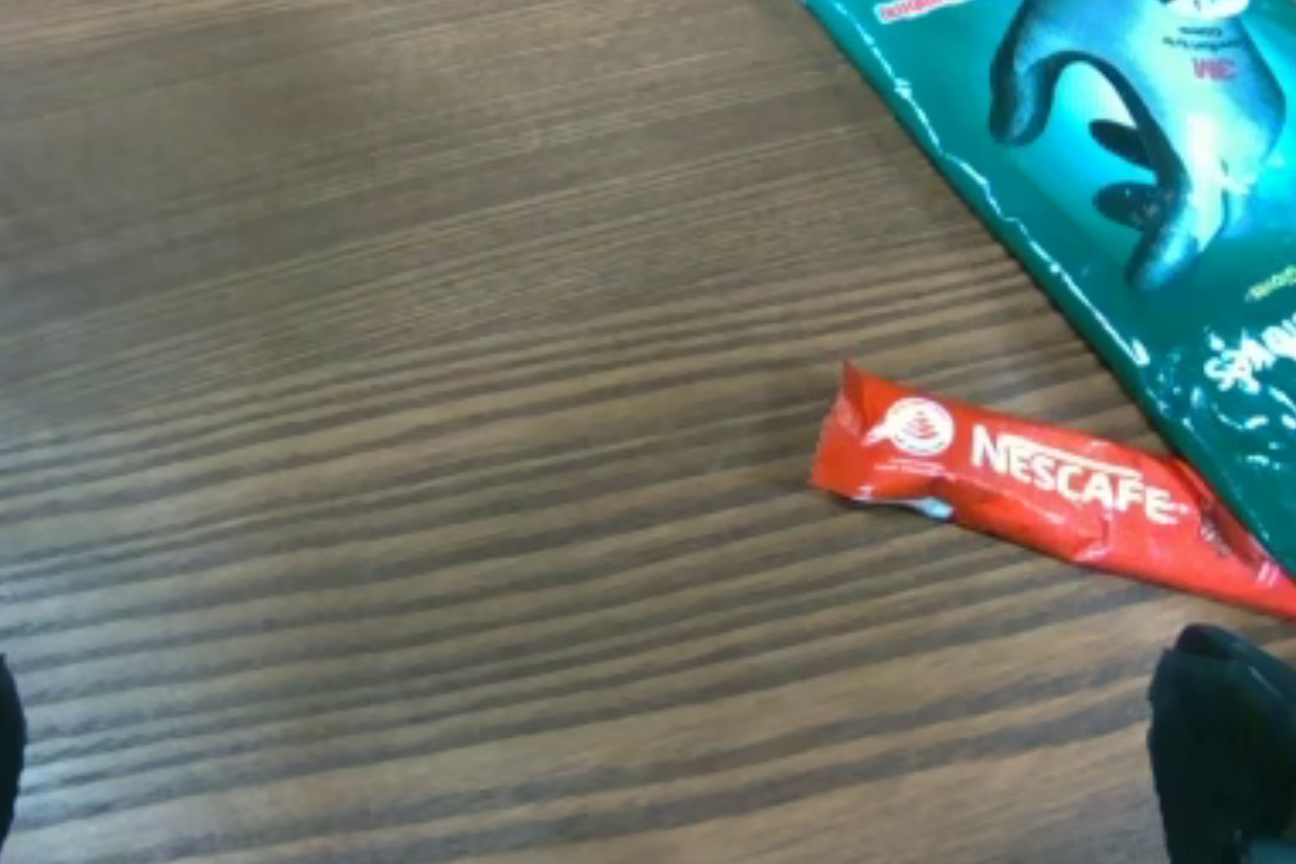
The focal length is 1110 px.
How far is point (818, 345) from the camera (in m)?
0.271
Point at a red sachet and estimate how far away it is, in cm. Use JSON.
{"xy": [1107, 505], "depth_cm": 24.4}
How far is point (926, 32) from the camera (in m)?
0.311
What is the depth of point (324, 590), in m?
0.239
